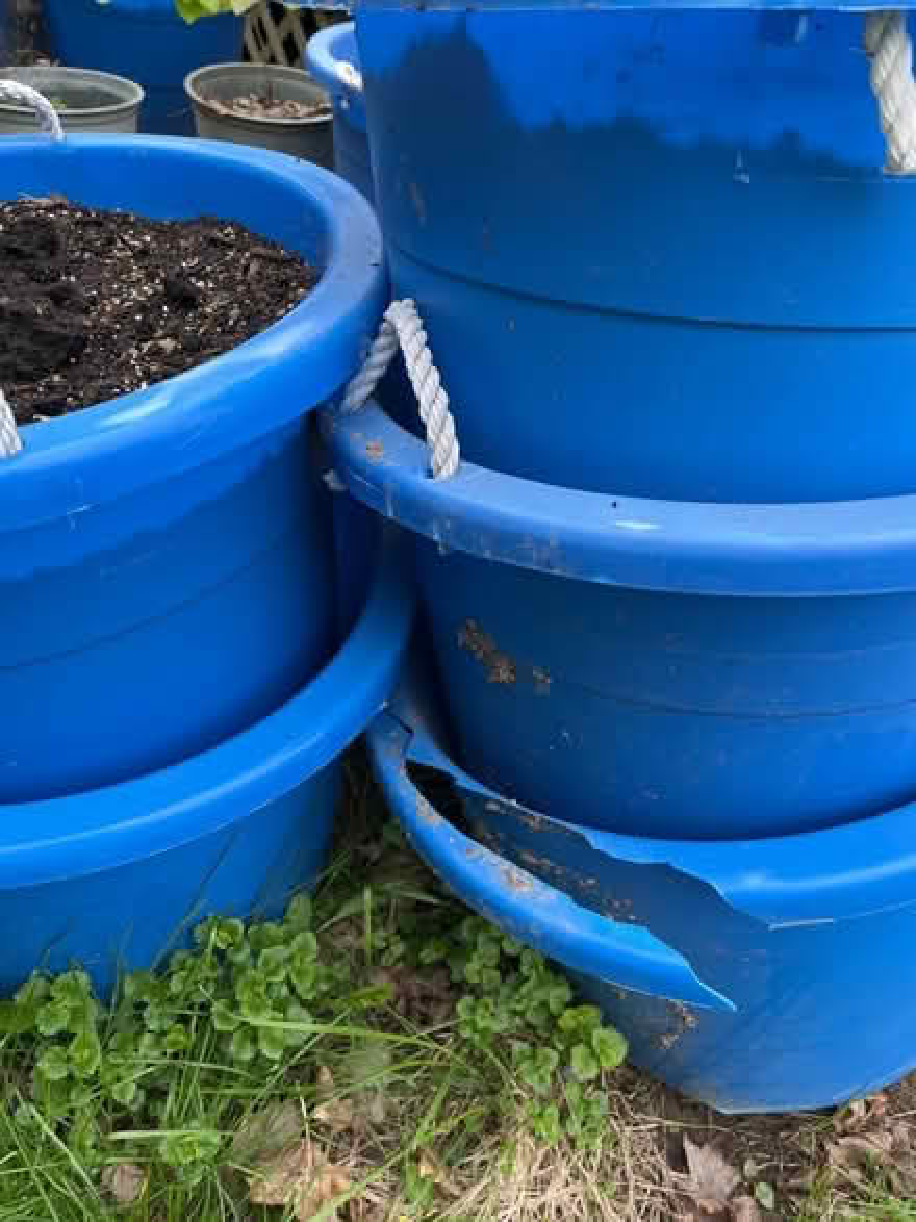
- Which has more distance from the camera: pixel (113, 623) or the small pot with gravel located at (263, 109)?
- Looks like the small pot with gravel located at (263, 109).
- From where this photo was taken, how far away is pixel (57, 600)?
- Roughly 1.34 m.
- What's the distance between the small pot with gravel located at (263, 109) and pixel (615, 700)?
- ~1.68 m
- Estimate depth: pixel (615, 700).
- 1.39 m.
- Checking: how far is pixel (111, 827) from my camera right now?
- That's 1.37 m.
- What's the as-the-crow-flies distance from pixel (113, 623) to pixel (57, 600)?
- The distance is about 0.05 m.
